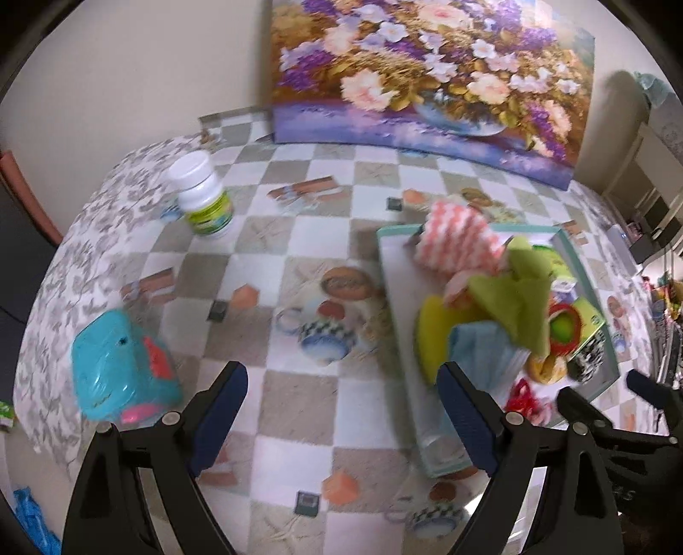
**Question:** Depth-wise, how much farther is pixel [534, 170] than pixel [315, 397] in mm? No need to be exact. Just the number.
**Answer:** 147

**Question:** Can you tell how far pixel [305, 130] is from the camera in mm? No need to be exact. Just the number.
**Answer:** 374

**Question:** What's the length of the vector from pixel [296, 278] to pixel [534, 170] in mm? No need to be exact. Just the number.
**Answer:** 481

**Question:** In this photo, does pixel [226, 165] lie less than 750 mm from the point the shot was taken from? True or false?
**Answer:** True.

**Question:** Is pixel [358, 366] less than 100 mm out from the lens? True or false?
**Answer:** False.

